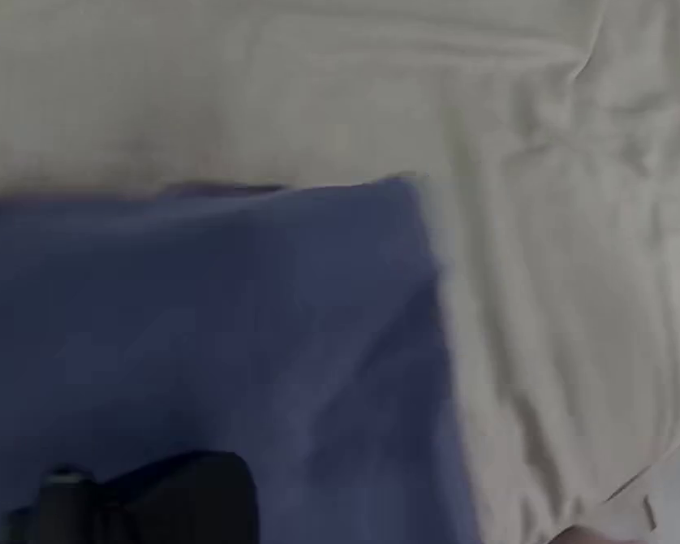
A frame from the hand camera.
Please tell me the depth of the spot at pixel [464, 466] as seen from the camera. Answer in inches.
7.4in

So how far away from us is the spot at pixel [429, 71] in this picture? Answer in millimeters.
221mm

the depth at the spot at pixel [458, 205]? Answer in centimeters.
21.2cm

